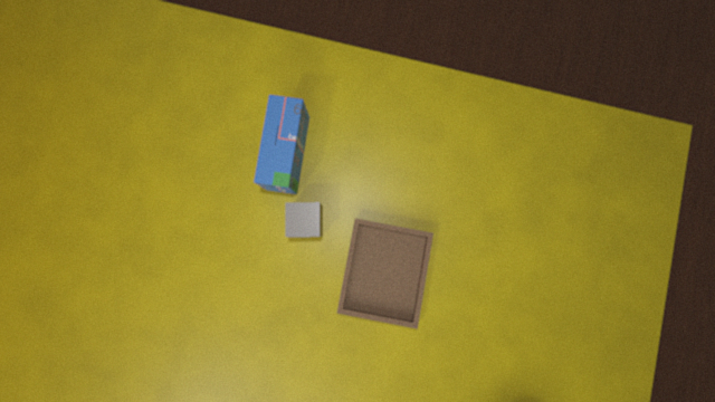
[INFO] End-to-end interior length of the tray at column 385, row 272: 11 centimeters
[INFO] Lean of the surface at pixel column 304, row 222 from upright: 90°
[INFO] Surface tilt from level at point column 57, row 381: 0°
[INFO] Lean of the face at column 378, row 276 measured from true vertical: 90°
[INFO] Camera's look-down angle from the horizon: 84°
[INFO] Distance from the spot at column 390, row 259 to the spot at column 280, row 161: 19 centimeters
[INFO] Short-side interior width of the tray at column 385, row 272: 9 centimeters
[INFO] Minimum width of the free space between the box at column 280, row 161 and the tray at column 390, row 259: 8 centimeters
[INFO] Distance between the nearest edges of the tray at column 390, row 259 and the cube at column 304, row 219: 4 centimeters
